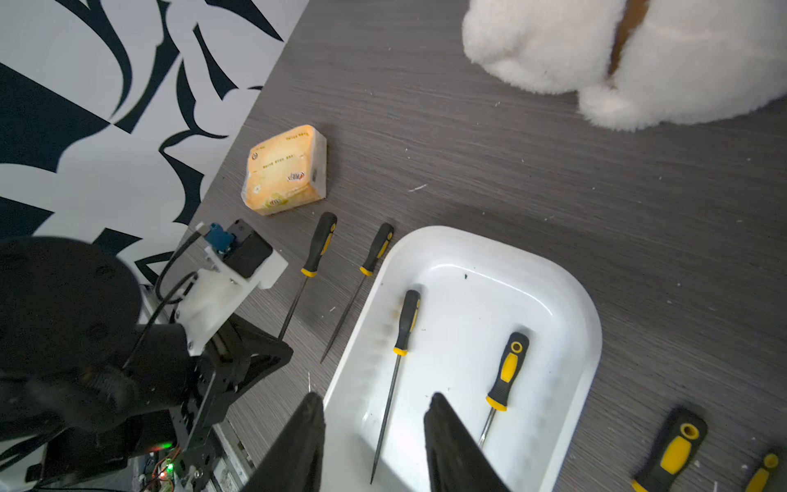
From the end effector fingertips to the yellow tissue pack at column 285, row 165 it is 37 centimetres.
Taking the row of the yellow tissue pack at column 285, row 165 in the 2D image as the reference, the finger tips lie below it.
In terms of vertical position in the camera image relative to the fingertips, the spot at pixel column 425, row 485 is further down.
